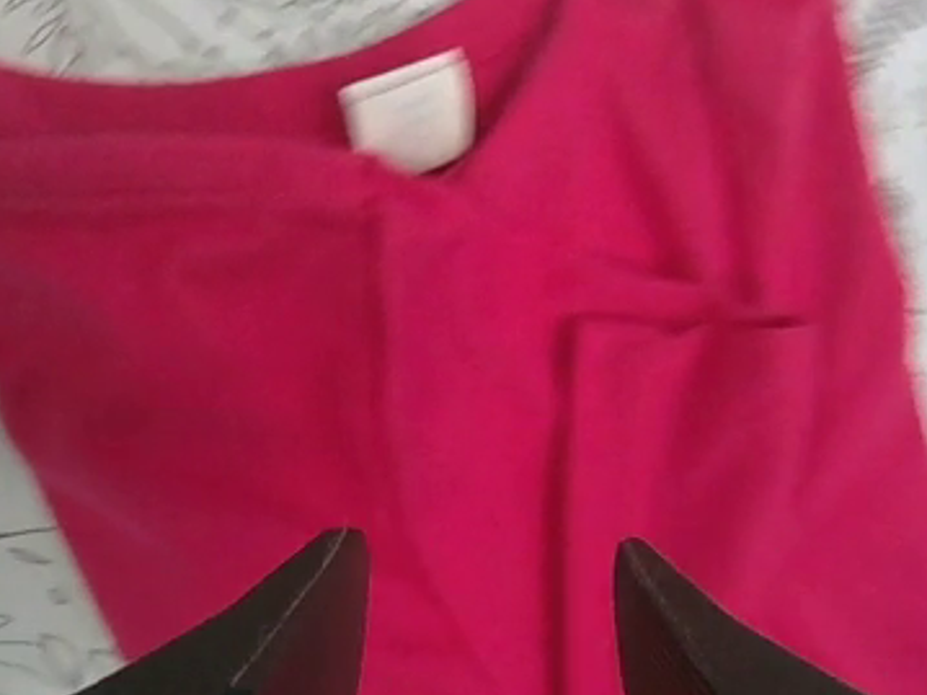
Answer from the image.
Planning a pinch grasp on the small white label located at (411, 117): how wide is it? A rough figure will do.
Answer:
3 centimetres
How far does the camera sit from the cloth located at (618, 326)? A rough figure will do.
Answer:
25 centimetres
